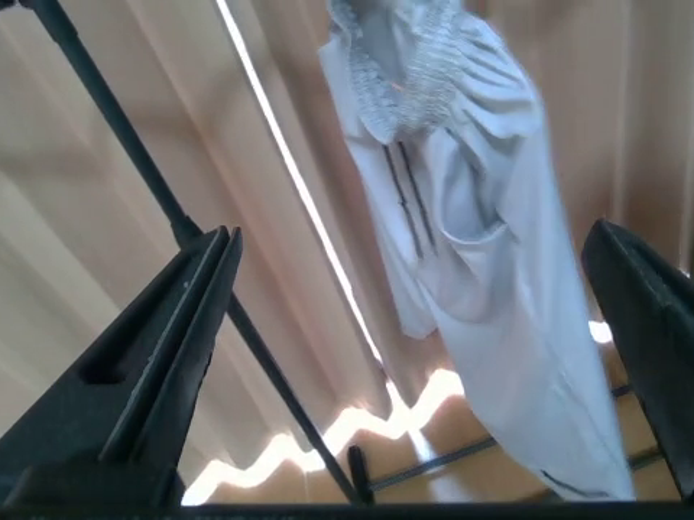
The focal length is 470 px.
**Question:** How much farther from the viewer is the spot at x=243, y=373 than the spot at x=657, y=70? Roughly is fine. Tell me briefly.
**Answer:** That's about 286 mm.

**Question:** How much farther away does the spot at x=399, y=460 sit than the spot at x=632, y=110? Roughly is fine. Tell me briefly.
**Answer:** It's 319 mm farther away.

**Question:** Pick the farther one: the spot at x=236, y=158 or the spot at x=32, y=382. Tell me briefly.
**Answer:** The spot at x=32, y=382 is deeper.

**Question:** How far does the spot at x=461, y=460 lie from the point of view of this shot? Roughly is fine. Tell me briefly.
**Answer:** That's 1078 mm.

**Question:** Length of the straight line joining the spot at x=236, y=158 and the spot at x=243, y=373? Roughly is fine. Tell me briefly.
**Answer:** Close to 509 mm.

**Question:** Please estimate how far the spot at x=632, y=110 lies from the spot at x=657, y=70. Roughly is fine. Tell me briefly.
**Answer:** Best guess: 73 mm.

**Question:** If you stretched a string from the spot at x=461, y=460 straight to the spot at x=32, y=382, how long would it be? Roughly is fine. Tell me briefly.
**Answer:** Close to 920 mm.

